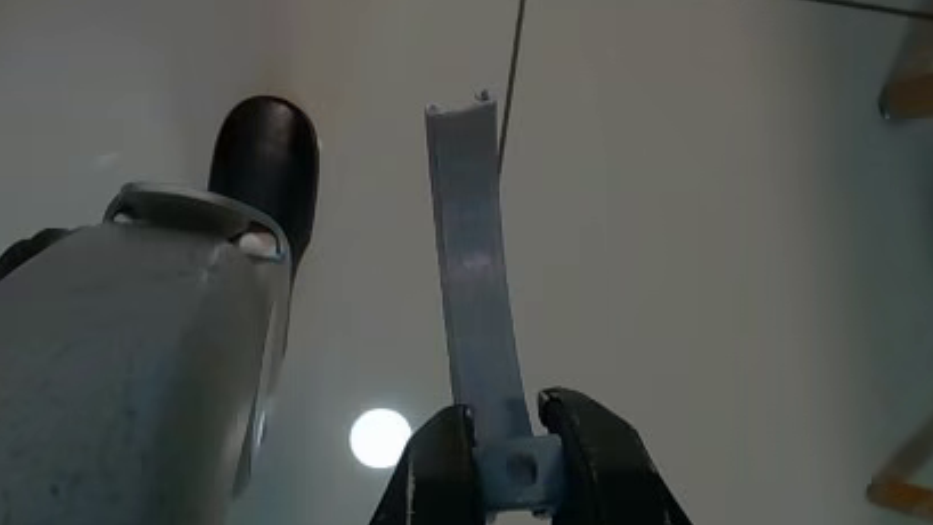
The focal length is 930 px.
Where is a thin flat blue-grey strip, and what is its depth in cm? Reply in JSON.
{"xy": [473, 254], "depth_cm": 11.3}
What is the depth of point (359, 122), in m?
0.620
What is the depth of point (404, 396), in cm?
66.2
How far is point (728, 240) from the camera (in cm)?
66.6
